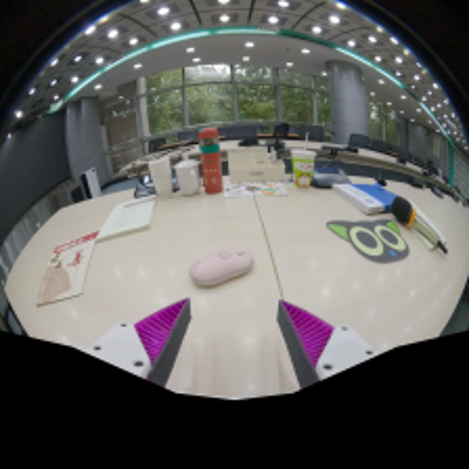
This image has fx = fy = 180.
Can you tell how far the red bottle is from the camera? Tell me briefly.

51.5 cm.

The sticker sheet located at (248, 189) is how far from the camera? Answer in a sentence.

That's 62.4 cm.

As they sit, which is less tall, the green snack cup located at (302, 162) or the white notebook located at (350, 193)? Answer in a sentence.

It's the white notebook.

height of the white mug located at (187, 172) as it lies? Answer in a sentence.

Its top is 11.3 cm up.

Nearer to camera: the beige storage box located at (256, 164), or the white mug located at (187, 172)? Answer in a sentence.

The white mug is closer.

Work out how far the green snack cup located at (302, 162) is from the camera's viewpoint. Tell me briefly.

About 53.6 cm.

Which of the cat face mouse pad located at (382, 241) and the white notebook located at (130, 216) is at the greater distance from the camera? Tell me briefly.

The white notebook, by depth.

